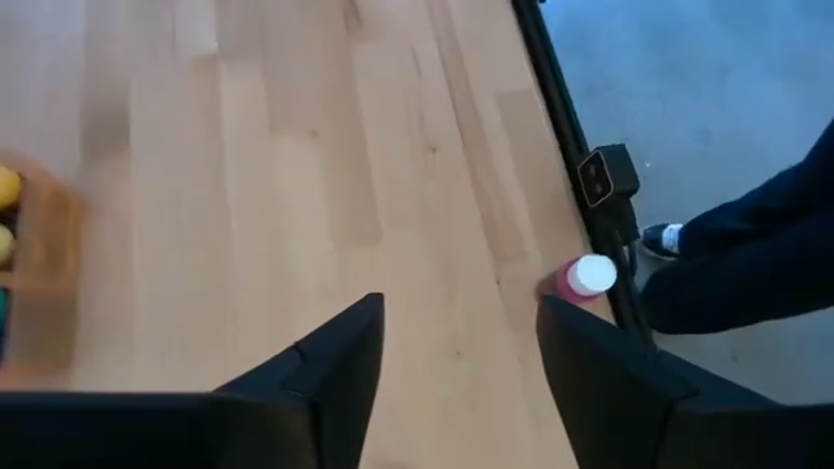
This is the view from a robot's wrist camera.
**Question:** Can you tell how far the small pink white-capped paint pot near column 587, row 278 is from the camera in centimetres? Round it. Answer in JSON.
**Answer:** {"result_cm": 29}

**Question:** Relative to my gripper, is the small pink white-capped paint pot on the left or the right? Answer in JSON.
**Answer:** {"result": "right"}

